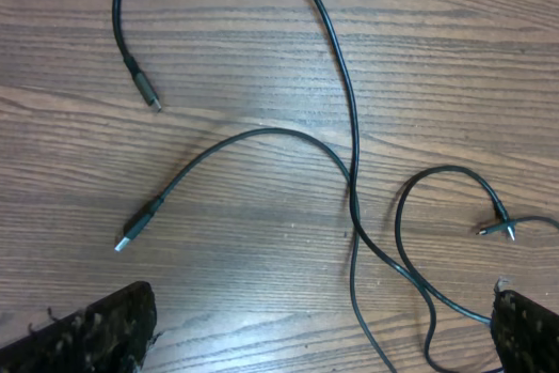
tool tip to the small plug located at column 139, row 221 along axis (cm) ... 15
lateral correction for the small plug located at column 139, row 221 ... left
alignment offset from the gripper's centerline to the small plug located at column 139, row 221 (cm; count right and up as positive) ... -14, -7
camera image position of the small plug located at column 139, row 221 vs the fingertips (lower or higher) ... higher
